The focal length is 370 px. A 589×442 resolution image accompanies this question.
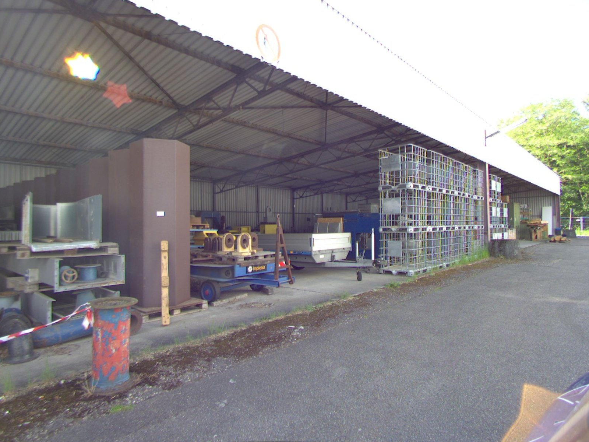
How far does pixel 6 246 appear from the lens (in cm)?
542

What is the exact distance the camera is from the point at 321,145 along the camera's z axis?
16994 millimetres

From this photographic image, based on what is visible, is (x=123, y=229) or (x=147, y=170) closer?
(x=147, y=170)

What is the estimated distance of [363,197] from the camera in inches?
1425

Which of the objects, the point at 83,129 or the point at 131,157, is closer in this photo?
the point at 131,157

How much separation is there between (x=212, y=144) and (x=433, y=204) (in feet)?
29.8

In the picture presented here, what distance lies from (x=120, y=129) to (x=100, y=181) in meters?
6.52

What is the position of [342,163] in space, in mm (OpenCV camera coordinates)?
(2859, -3296, 21864)

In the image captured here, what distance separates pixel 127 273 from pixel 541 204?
41.3 meters

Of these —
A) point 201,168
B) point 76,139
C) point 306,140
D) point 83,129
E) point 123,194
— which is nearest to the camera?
point 123,194

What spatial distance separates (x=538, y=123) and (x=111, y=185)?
5265 cm

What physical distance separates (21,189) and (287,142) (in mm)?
10142

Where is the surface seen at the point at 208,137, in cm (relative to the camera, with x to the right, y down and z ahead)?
(-349, -325, 1468)

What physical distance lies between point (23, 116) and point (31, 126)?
0.90m

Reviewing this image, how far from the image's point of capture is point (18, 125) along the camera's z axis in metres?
11.4

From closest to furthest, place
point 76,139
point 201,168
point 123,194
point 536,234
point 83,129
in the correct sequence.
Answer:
point 123,194
point 83,129
point 76,139
point 201,168
point 536,234

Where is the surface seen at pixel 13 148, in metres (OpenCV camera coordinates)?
(-10.76, -2.68, 13.41)

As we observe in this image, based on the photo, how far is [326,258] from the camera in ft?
31.3

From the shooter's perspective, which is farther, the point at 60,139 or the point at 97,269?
the point at 60,139

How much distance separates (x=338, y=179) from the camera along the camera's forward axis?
25.4 m

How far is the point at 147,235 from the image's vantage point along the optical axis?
5.48 meters

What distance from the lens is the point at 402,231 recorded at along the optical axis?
465 inches

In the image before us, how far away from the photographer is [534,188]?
37.5m
